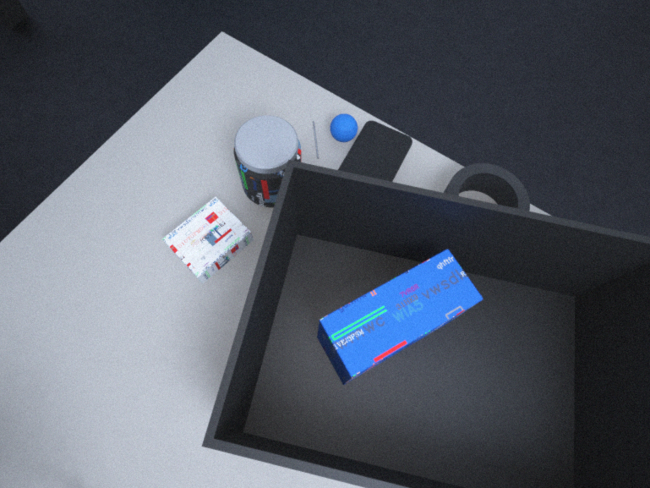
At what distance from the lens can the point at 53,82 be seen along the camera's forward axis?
1732mm

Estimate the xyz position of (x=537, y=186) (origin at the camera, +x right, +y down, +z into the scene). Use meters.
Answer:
(0.796, -0.216, 1.639)

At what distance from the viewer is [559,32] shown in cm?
193.9

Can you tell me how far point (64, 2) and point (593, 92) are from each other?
7.533 ft

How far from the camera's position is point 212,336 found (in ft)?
1.727

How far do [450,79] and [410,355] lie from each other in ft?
5.193

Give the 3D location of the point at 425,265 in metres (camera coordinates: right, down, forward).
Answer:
(0.105, 0.023, 0.457)

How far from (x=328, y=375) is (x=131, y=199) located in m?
0.351

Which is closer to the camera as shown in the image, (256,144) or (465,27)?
(256,144)

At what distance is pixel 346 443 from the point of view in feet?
1.594

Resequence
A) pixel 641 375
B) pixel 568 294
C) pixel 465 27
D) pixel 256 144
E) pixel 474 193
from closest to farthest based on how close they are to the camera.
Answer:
pixel 641 375 < pixel 256 144 < pixel 568 294 < pixel 474 193 < pixel 465 27

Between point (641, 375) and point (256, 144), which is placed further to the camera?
point (256, 144)

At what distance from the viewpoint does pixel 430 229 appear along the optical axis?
478mm

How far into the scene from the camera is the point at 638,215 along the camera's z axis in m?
1.610

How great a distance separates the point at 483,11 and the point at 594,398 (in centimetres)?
197.3

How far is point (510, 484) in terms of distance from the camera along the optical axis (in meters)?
0.477

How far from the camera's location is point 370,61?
1.836m

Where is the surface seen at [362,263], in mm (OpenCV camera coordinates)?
(48, 25, 565)

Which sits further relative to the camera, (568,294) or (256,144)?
(568,294)

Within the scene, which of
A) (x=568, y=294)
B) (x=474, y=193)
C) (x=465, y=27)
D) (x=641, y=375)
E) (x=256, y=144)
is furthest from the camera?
(x=465, y=27)

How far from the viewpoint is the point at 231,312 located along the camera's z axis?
53.8 centimetres

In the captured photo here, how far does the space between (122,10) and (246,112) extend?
5.484 feet

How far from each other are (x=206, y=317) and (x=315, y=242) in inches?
6.56
